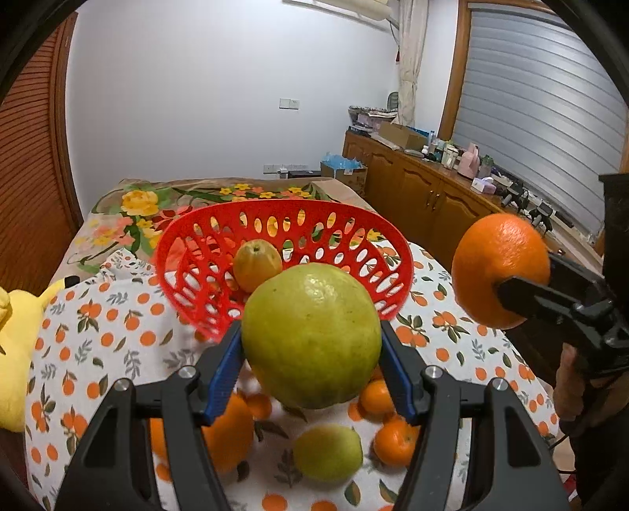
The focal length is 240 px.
Work out how far point (433, 204) is from the camera's viewpoint.
A. 135 cm
B. 43 cm
C. 92 cm
D. 63 cm
A.
Can you see whether point (306, 187) or point (349, 466) is farther from the camera?
A. point (349, 466)
B. point (306, 187)
B.
Work out how far point (349, 466) is from point (306, 187).
A. 130 cm
B. 60 cm
A.
which one is more distant point (324, 215) or point (305, 67)
A. point (324, 215)
B. point (305, 67)
B.
